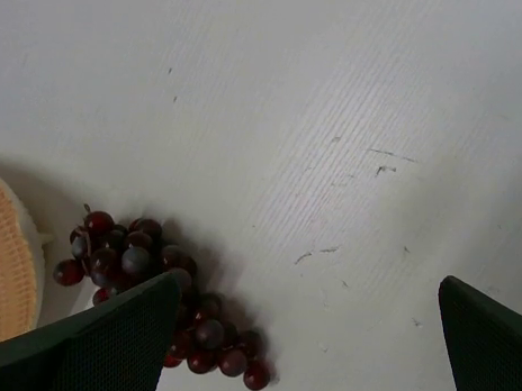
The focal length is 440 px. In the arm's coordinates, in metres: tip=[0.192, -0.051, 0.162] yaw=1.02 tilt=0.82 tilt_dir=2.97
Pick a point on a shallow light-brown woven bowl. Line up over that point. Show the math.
Shallow light-brown woven bowl: at (5, 256)
Where the gripper would land: (403, 232)
Offset right in the image ≈ -0.376 m
Offset up in the image ≈ -0.043 m
Image right, in the arm's axes = (cos(yaw), sin(yaw)) = (cos(1.02), sin(1.02)) = (0.523, 0.852)
Image up, in the arm's axes = (-sin(yaw), cos(yaw)) = (-0.852, 0.523)
Move = offset right · image right + offset up · image up = -0.376 · (0.523, 0.852) + (-0.043) · (-0.852, 0.523) = (-0.160, -0.343) m
Goal = tip + move = (0.192, -0.051) + (-0.160, -0.343) = (0.032, -0.394) m
Distance to move = √((-0.160)² + (-0.343)²) = 0.378 m
Already lined up (within 0.02 m)? 0.378 ≥ 0.02, so no
